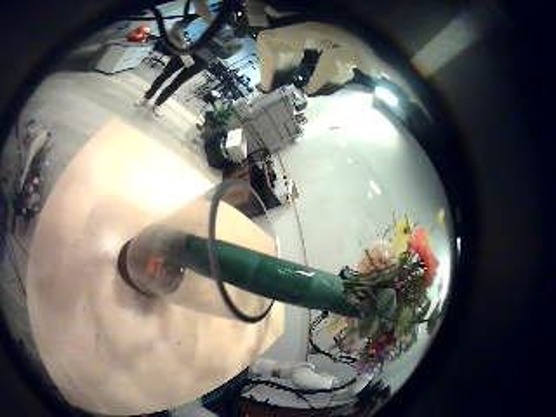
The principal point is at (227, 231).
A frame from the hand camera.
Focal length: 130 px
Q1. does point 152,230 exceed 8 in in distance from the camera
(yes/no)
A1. No.

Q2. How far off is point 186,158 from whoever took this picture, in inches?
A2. 57.3 in.

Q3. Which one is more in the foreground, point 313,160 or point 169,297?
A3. Point 169,297.

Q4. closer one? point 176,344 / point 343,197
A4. Point 176,344.

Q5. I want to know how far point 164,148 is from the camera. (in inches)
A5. 13.2 in.

